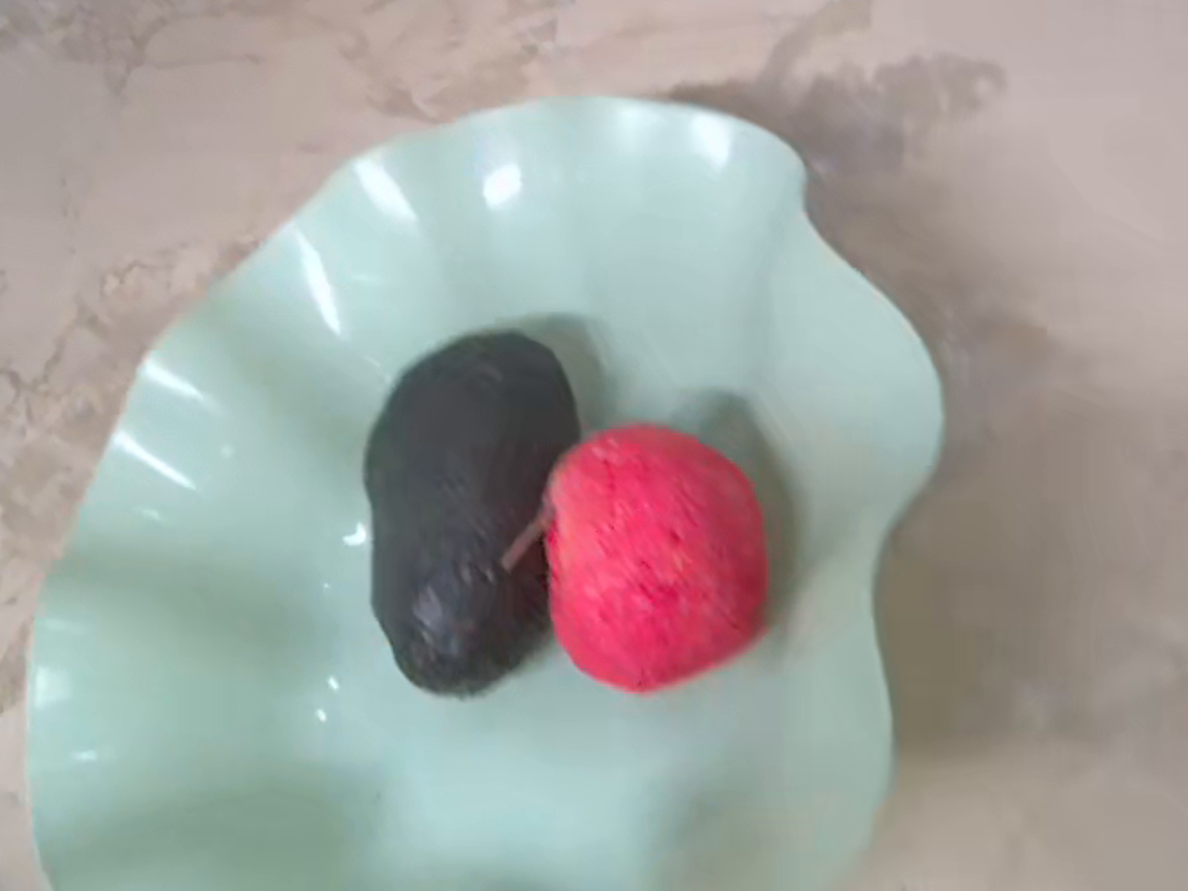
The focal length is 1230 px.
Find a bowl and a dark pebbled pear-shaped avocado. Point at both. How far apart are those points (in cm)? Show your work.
Bowl: pixel (381, 886), depth ≈ 29.9 cm
Dark pebbled pear-shaped avocado: pixel (479, 424), depth ≈ 30.0 cm
Offset across the image ≈ 10.8 cm
Depth offset = 30.0 − 29.9 = 0.1 cm
Distance = √(offset across the image² + depth offset²) = √(10.8² + 0.1²) = 10.8 cm
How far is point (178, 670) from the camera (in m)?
0.33
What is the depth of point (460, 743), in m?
0.32
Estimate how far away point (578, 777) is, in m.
0.30
